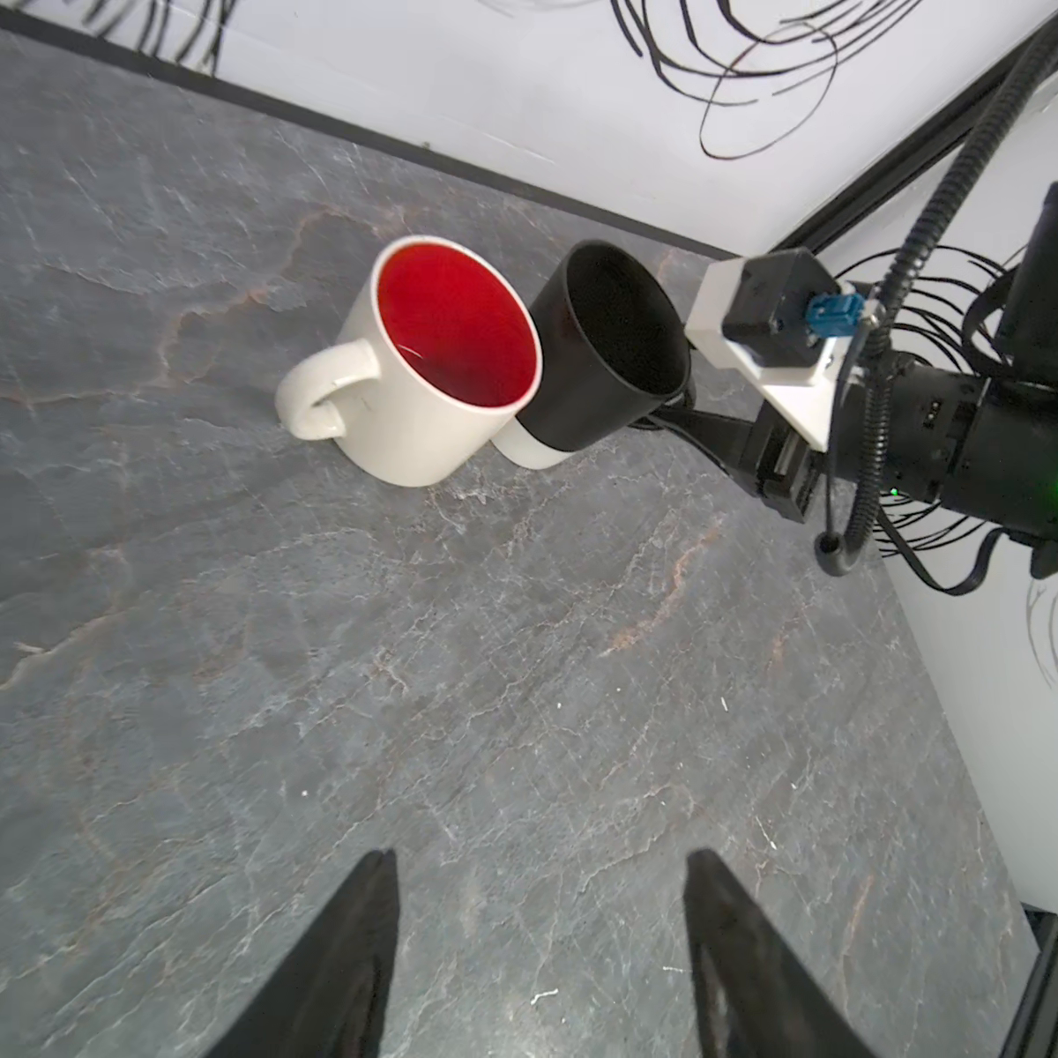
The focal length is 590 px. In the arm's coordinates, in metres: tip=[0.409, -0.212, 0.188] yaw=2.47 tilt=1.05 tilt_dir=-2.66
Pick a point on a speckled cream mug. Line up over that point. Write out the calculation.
Speckled cream mug: at (392, 358)
Where the gripper would land: (267, 862)
Gap right in the picture ≈ -0.002 m
Gap up in the picture ≈ 0.168 m
Picture right, in the arm's axes = (cos(yaw), sin(yaw)) = (cos(2.47), sin(2.47)) = (-0.783, 0.622)
Picture up, in the arm's axes = (-sin(yaw), cos(yaw)) = (-0.622, -0.783)
Move = gap right × picture right + gap up × picture up = -0.002 × (-0.783, 0.622) + 0.168 × (-0.622, -0.783) = (-0.103, -0.133) m
Goal = tip + move = (0.409, -0.212) + (-0.103, -0.133) = (0.306, -0.345) m
Length of the move = √((-0.103)² + (-0.133)²) = 0.168 m
Lined up to begin with (within 0.02 m)? 0.168 ≥ 0.02, so no
